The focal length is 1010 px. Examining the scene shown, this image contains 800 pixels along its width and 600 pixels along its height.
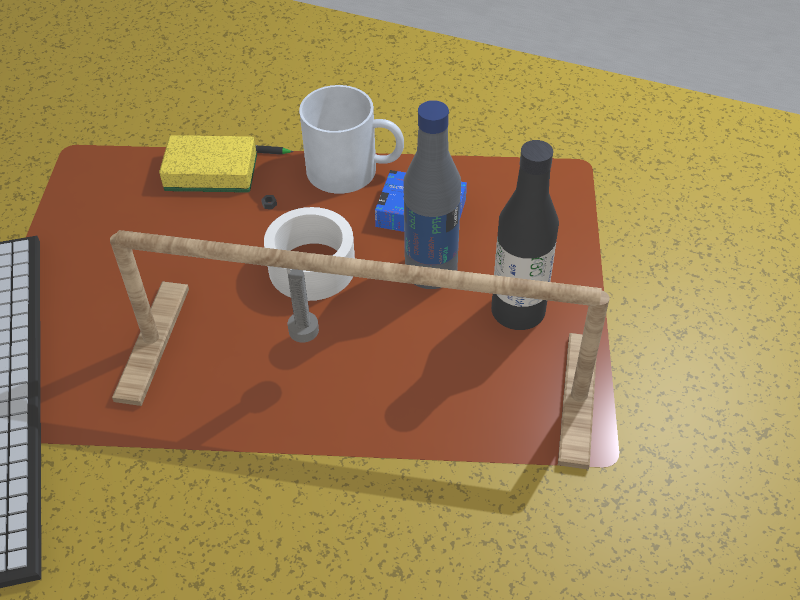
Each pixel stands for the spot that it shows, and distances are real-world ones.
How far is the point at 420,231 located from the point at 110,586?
463 millimetres

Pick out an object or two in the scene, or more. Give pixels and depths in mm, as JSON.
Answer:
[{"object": "bottle", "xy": [432, 195], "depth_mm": 1030}, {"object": "mug", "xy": [344, 149], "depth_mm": 1187}]

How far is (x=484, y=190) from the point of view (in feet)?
4.067

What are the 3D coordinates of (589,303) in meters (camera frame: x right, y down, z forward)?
(0.170, 0.003, 0.908)

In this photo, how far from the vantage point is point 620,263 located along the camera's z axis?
116.0 centimetres

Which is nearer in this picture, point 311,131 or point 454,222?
point 454,222

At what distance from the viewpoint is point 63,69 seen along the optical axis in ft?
4.617

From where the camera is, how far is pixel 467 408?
1034 mm

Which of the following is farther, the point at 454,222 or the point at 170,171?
the point at 170,171

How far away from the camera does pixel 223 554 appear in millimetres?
935

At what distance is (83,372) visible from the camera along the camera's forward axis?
1.070 metres

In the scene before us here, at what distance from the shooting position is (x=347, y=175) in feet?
3.998

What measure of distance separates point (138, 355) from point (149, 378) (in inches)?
1.28

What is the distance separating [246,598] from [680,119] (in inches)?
32.39

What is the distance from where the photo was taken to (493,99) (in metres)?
1.352

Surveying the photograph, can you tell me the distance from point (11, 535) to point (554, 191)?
0.716 m

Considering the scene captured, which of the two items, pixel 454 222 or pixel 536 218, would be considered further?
pixel 454 222

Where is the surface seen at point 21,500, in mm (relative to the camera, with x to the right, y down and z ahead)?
(-357, 189, 954)
